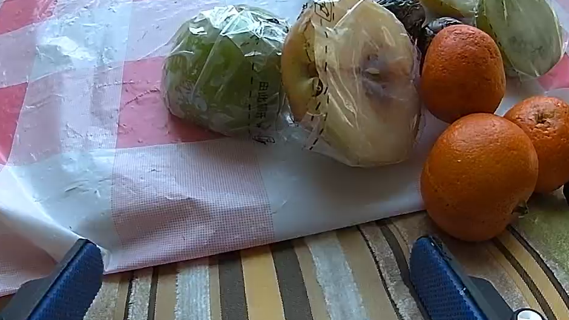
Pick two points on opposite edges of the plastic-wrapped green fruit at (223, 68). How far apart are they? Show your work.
Real span ≈ 5.1 cm
Endpoints: (218, 132), (230, 5)
Span in the image = √((230 − 218)² + (132 − 5)²) = 128 px
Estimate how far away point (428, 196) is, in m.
0.11
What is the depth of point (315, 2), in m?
0.11
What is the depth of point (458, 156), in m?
0.10
